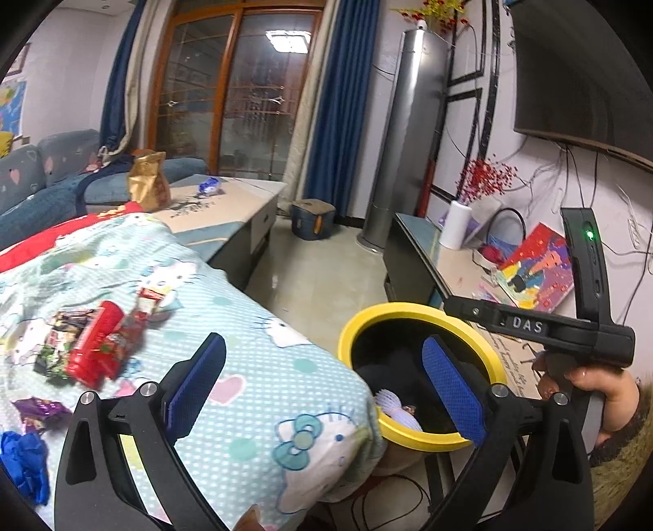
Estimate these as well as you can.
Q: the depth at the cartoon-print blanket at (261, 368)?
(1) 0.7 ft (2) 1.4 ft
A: (1) 0.7 ft
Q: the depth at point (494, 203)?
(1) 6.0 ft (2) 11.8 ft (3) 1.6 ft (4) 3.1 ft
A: (4) 3.1 ft
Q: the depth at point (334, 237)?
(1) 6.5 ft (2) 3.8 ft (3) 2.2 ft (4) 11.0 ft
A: (1) 6.5 ft
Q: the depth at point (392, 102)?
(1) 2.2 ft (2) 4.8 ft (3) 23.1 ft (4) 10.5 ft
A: (2) 4.8 ft
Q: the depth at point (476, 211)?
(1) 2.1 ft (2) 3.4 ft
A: (2) 3.4 ft
